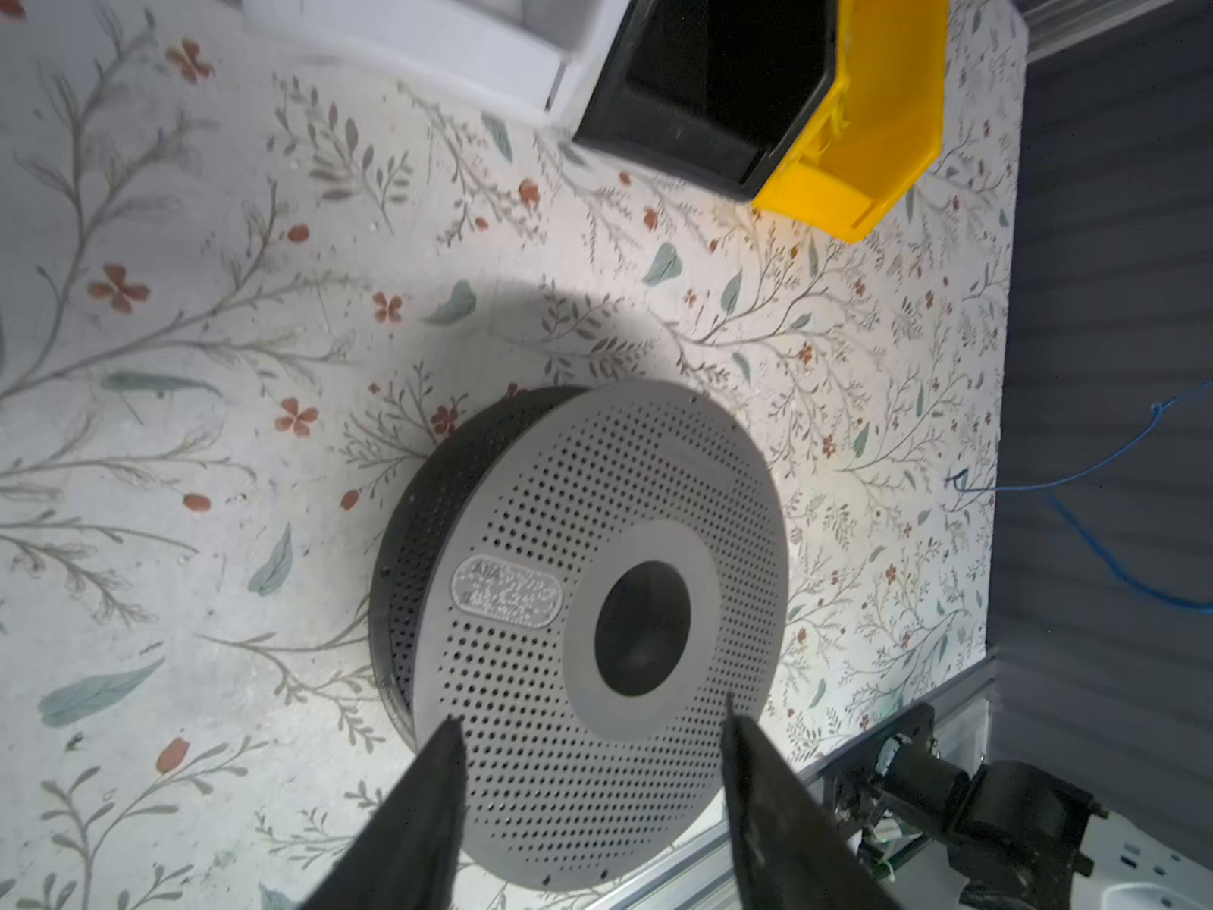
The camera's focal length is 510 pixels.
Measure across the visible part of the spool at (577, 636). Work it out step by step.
True size: about 20.5 cm
Edges: (371, 656), (785, 617)
Size in the image = sqrt((785 - 371)^2 + (656 - 617)^2) = 416 px
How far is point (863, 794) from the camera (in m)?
0.465
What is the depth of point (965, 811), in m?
0.415
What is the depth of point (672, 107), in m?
0.234
